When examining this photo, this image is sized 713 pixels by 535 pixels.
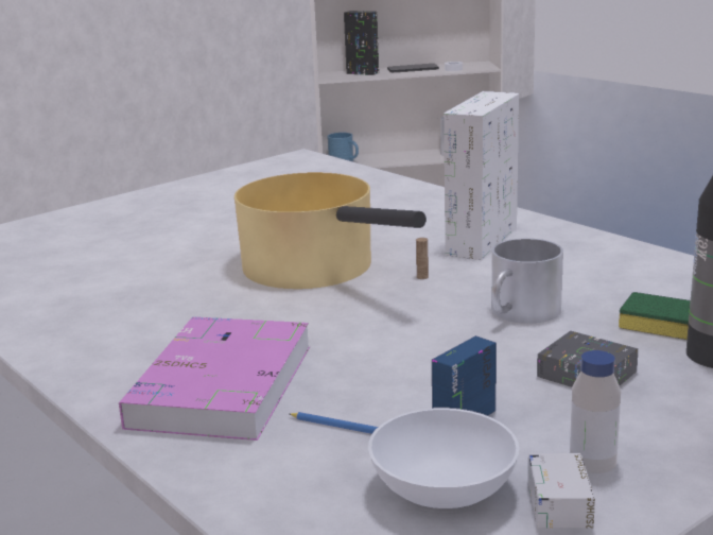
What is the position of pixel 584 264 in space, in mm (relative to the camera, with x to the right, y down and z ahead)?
(327, -4, 1463)

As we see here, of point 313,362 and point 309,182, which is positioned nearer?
point 313,362

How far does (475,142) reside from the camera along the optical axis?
4.712 ft

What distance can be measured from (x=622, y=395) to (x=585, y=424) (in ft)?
0.558

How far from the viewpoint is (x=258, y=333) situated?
1208 millimetres

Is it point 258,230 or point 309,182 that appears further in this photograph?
point 309,182

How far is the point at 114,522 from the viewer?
226.8cm

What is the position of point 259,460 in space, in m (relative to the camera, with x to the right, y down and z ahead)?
(-0.097, 0.193, 1.006)

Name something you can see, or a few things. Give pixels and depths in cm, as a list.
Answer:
- box (569, 352): 113.6 cm

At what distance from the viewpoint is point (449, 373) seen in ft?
3.307

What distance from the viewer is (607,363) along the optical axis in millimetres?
933

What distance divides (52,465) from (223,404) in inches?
64.02

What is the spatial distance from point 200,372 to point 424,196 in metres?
0.781

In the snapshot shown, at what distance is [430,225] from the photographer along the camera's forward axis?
5.424 ft

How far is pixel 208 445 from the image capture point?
1.036 metres

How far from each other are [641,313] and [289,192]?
0.584m

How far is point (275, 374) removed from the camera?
110.8cm
